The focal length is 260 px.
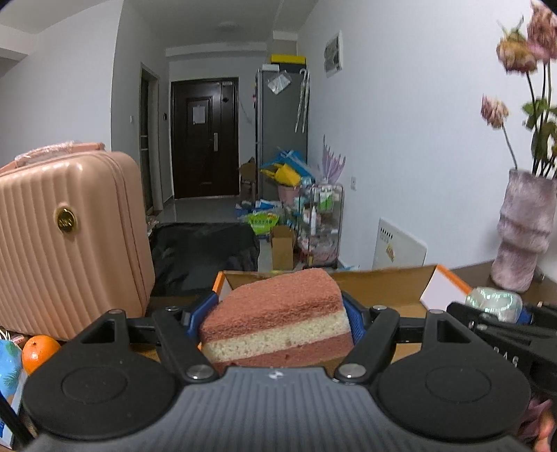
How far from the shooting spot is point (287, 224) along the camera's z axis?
246.4 centimetres

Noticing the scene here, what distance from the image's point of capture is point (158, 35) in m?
2.743

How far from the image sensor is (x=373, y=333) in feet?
0.267

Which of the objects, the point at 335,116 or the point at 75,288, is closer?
the point at 75,288

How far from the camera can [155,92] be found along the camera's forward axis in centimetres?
316.4

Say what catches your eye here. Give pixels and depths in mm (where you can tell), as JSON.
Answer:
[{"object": "layered sponge", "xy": [275, 323], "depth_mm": 109}, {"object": "orange", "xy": [38, 348]}, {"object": "pink ribbed suitcase", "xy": [65, 240], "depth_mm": 200}, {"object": "box", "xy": [382, 279], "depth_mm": 351}]

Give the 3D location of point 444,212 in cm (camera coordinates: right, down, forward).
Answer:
(66.1, -7.9, 87.8)

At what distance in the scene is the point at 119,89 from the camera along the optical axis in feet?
6.445

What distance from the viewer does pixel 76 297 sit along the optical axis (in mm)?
222

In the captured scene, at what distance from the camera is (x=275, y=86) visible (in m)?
2.487

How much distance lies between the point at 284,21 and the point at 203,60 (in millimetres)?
1824

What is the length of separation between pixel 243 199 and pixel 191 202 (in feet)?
2.892

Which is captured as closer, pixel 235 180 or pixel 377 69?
pixel 377 69

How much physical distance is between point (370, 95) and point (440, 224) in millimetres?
905

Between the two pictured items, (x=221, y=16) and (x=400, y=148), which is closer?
(x=400, y=148)

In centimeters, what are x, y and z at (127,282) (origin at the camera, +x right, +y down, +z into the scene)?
(-17.2, 5.8, 26.1)

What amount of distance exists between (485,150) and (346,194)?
1.225 meters

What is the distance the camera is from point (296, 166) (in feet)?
7.640
